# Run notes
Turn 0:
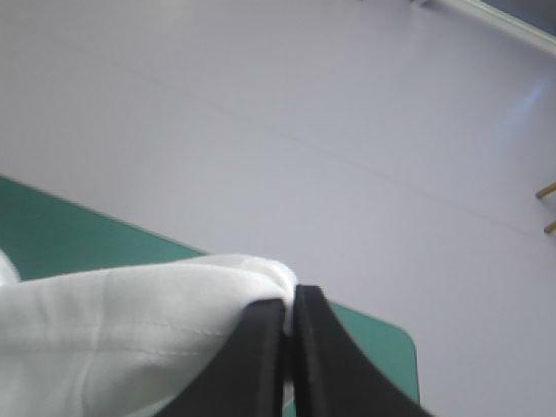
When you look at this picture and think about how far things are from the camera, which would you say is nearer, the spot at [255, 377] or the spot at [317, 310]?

the spot at [255, 377]

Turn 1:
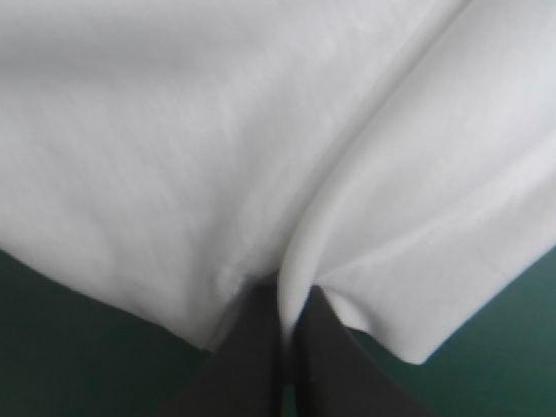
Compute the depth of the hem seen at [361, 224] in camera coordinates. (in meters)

about 0.11 m

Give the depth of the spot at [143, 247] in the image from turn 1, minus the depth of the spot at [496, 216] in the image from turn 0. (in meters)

-2.12 m

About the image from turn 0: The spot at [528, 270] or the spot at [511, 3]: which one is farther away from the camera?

the spot at [511, 3]

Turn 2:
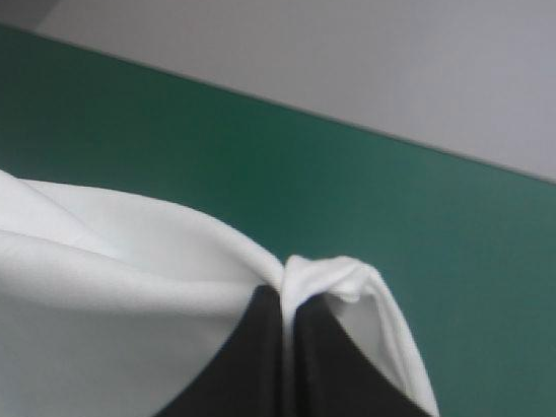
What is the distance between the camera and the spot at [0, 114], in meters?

about 0.58 m

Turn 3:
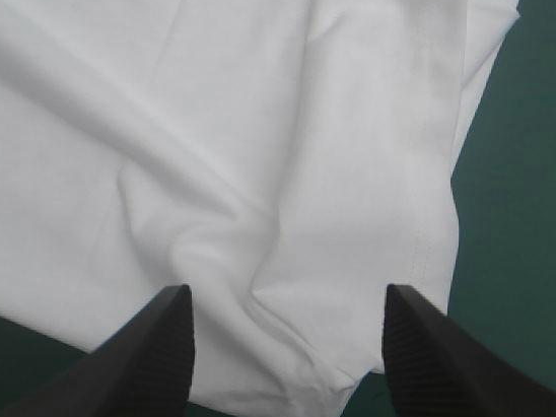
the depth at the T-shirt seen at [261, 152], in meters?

about 0.26 m

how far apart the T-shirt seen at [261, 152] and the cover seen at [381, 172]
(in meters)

about 0.06 m

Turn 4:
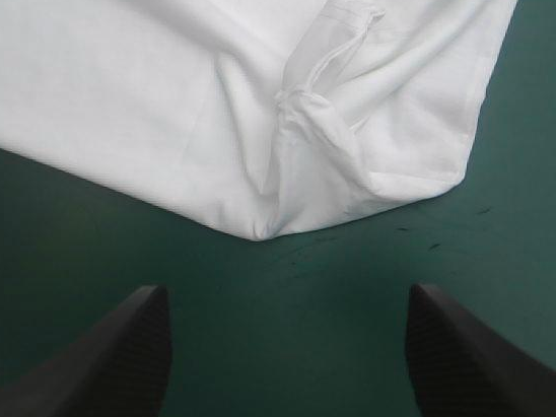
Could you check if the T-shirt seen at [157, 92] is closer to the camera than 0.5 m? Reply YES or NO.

YES

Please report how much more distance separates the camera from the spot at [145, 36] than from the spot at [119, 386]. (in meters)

about 0.23 m

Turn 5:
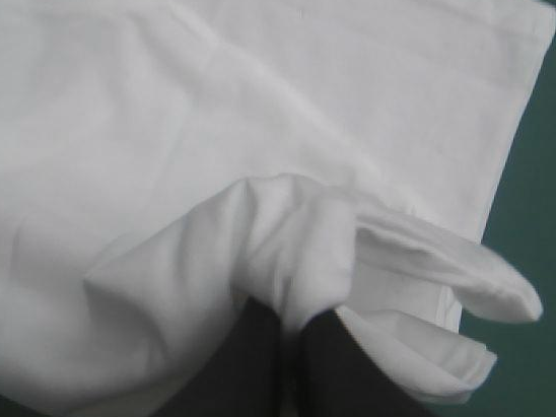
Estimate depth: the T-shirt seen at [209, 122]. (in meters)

about 0.25 m

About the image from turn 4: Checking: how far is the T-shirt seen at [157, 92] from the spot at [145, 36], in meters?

about 0.04 m

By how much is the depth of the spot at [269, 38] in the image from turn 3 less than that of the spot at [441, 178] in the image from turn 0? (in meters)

2.03 m

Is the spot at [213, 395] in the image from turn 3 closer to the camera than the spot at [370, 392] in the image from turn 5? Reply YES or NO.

NO

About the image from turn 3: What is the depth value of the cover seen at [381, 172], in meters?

about 0.25 m

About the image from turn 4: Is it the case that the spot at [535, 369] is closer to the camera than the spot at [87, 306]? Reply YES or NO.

YES

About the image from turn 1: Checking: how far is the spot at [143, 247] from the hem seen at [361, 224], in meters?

about 0.05 m

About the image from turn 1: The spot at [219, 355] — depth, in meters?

about 0.09 m

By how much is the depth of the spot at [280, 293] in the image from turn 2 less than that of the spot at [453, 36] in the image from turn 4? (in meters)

0.18 m

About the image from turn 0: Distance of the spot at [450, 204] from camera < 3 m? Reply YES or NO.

YES

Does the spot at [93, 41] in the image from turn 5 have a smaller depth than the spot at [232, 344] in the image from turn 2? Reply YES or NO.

NO

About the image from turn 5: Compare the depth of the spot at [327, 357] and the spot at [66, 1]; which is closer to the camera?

the spot at [327, 357]

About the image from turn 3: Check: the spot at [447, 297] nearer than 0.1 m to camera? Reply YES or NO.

NO

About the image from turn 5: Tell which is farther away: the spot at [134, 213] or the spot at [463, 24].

the spot at [463, 24]

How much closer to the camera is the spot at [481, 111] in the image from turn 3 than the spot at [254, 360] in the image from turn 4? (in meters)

0.06 m

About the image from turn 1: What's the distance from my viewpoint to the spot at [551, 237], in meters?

about 0.11 m

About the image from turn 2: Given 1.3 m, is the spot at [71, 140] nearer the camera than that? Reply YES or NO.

YES

